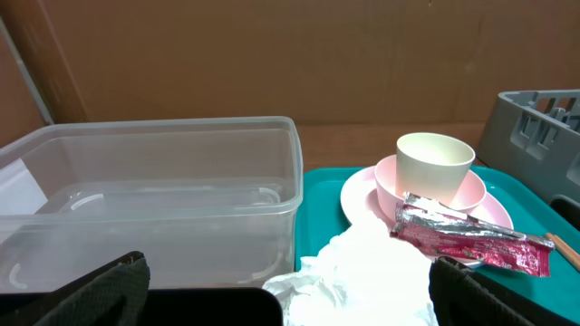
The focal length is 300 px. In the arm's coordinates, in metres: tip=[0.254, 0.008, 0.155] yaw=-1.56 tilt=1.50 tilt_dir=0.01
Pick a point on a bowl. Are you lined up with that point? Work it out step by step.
Bowl: pixel (469, 196)
Spot straight below the gripper: below the picture
Offset right in the picture: about 0.193 m
Offset up in the picture: about 0.191 m
Picture right, in the arm's axes = (cos(yaw), sin(yaw)) = (cos(-1.56), sin(-1.56)) = (0.011, -1.000)
Picture up, in the arm's axes = (-sin(yaw), cos(yaw)) = (1.000, 0.011)
Move = offset right * picture right + offset up * picture up = 0.193 * (0.011, -1.000) + 0.191 * (1.000, 0.011) = (0.193, -0.191) m
Target = tip + move = (0.254, 0.008) + (0.193, -0.191) = (0.447, -0.183) m
Distance to move = sqrt(0.193^2 + (-0.191)^2) = 0.272 m
Lined up (within 0.02 m)? 0.272 >= 0.02, so no
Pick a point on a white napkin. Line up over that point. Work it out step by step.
White napkin: pixel (359, 285)
Spot straight below the gripper: below the picture
Offset right in the picture: about 0.055 m
Offset up in the picture: about 0.088 m
Picture right, in the arm's axes = (cos(yaw), sin(yaw)) = (cos(-1.56), sin(-1.56)) = (0.011, -1.000)
Picture up, in the arm's axes = (-sin(yaw), cos(yaw)) = (1.000, 0.011)
Move = offset right * picture right + offset up * picture up = 0.055 * (0.011, -1.000) + 0.088 * (1.000, 0.011) = (0.089, -0.054) m
Target = tip + move = (0.254, 0.008) + (0.089, -0.054) = (0.343, -0.046) m
Distance to move = sqrt(0.089^2 + (-0.054)^2) = 0.104 m
Lined up already (within 0.02 m)? 0.104 >= 0.02, so no
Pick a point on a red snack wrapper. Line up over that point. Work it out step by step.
Red snack wrapper: pixel (446, 232)
Spot straight below the gripper: below the picture
Offset right in the picture: about 0.142 m
Offset up in the picture: about 0.136 m
Picture right, in the arm's axes = (cos(yaw), sin(yaw)) = (cos(-1.56), sin(-1.56)) = (0.011, -1.000)
Picture up, in the arm's axes = (-sin(yaw), cos(yaw)) = (1.000, 0.011)
Move = offset right * picture right + offset up * picture up = 0.142 * (0.011, -1.000) + 0.136 * (1.000, 0.011) = (0.138, -0.141) m
Target = tip + move = (0.254, 0.008) + (0.138, -0.141) = (0.392, -0.133) m
Distance to move = sqrt(0.138^2 + (-0.141)^2) = 0.197 m
Lined up already (within 0.02 m)? 0.197 >= 0.02, so no
